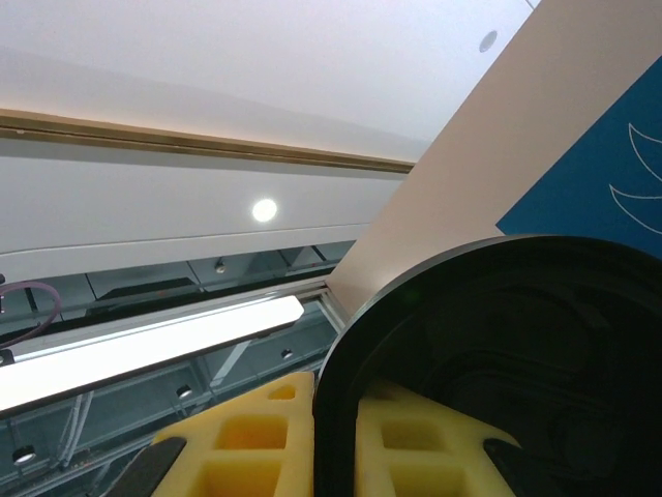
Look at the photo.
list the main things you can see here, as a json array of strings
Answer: ["yellow gripper fingers", "black object with a curved rim", "long bright light", "small round ceiling light", "white ceiling", "blue panel with white lines", "beige wall"]
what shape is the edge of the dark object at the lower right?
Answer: its edge is curved and rounded.
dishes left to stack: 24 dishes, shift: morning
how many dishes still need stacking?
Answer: 24 dishes
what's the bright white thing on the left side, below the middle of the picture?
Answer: a long light fixture
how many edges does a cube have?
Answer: 12 edges
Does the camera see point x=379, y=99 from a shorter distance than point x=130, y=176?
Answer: No
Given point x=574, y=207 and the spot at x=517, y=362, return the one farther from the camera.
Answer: The farther one is point x=574, y=207.
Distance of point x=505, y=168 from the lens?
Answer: 26.1 inches or so.
